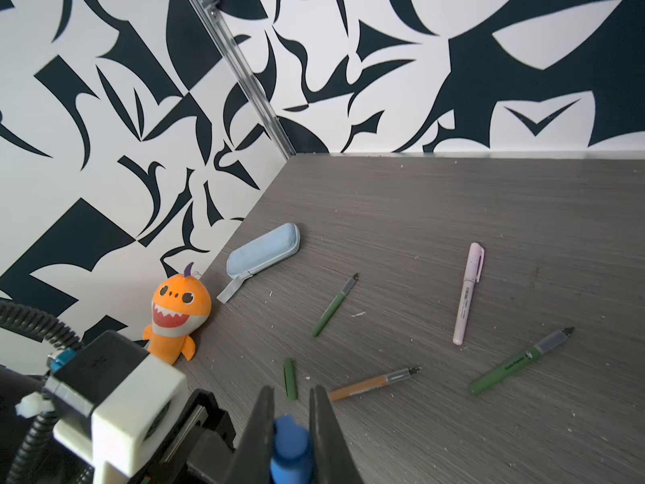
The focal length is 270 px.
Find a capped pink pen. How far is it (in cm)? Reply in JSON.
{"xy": [469, 293], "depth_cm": 35.1}
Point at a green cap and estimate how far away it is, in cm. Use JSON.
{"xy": [290, 378], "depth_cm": 40.9}
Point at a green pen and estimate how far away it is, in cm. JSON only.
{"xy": [334, 305], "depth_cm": 44.5}
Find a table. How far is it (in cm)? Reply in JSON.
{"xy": [509, 201], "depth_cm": 40.4}
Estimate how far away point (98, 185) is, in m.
0.566
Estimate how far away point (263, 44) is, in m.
0.622
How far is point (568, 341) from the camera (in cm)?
28.5
